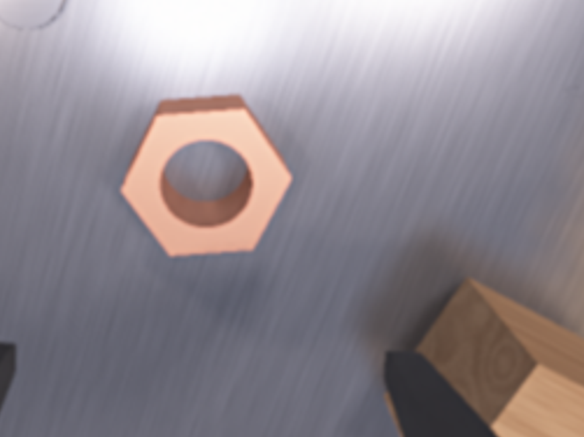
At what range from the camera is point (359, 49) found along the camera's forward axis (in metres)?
0.166

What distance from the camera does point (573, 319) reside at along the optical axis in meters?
0.200

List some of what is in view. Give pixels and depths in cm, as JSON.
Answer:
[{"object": "block", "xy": [554, 405], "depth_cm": 15.9}, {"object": "nut", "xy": [212, 217], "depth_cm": 16.5}]

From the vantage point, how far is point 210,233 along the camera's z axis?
0.160 m

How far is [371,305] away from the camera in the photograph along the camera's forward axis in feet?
0.626

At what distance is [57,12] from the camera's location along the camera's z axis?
152 mm

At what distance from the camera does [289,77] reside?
0.166m
